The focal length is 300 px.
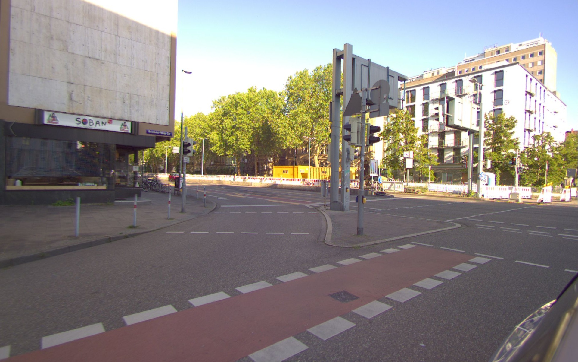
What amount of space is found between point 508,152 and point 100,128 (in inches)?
1829

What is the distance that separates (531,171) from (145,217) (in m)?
50.1

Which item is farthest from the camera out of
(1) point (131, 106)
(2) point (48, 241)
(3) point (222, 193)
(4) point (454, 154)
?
(4) point (454, 154)

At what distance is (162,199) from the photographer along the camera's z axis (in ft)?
53.6

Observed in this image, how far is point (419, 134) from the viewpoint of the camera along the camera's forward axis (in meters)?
54.8

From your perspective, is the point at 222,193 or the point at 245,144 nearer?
the point at 222,193

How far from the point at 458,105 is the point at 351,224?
50.8ft

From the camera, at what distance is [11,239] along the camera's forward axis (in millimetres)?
6416

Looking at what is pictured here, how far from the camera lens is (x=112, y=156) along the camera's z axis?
50.8 ft

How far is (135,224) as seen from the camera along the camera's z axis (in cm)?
923

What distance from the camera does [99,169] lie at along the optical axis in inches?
512

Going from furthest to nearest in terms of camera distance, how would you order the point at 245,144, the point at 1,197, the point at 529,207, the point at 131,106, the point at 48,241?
1. the point at 245,144
2. the point at 529,207
3. the point at 131,106
4. the point at 1,197
5. the point at 48,241

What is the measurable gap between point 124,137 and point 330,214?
953cm

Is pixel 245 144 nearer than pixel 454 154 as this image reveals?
No

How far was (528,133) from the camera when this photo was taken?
46799 millimetres

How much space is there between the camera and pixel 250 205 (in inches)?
605

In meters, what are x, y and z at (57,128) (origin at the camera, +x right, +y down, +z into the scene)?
(-8.94, -1.85, 11.72)

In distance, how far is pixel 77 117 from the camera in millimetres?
11983

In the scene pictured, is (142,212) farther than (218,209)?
No

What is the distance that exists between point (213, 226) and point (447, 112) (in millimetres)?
18311

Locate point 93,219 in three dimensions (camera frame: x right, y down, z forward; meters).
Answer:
(-6.05, 1.26, 9.45)

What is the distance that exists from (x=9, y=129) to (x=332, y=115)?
12.7m

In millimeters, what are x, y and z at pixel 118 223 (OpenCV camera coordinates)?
(-5102, 1358, 9163)
